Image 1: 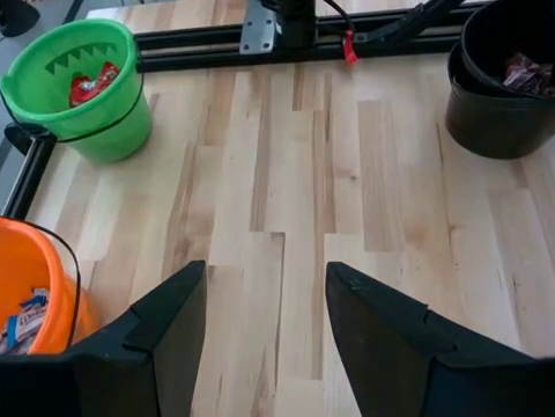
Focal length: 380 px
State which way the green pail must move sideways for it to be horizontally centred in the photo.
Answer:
right
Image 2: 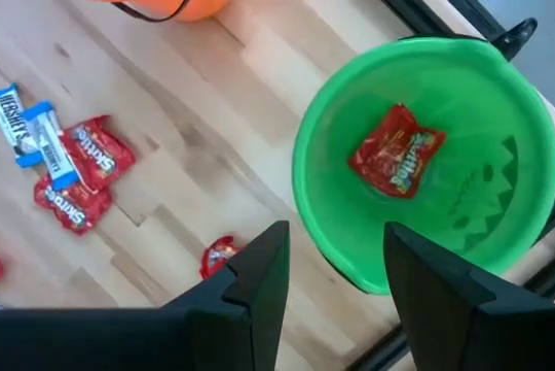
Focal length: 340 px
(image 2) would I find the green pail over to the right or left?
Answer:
right
